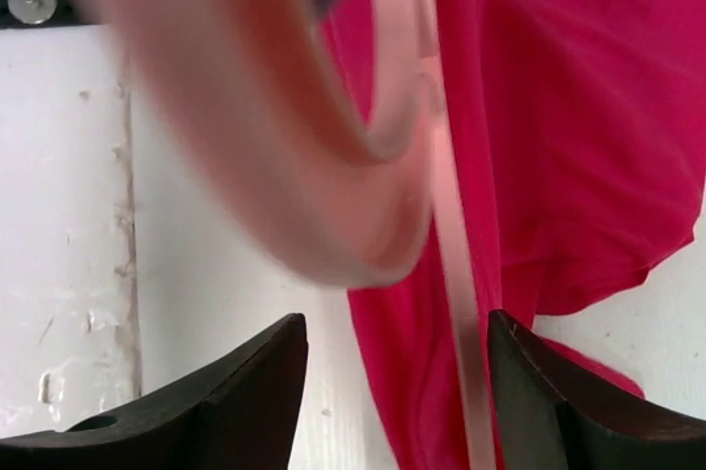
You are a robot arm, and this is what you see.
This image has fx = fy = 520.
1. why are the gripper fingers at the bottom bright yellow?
they're not, they're black
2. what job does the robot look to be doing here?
probably handling or folding fabric
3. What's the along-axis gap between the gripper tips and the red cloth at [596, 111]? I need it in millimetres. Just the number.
198
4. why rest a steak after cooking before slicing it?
so it keeps more of its juices
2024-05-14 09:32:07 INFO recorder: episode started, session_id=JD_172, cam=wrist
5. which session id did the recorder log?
The recorder logged session id JD_172.
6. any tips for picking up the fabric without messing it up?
pinch an edge gently, lift slowly, don't drag it
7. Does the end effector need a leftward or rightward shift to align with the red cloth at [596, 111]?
right
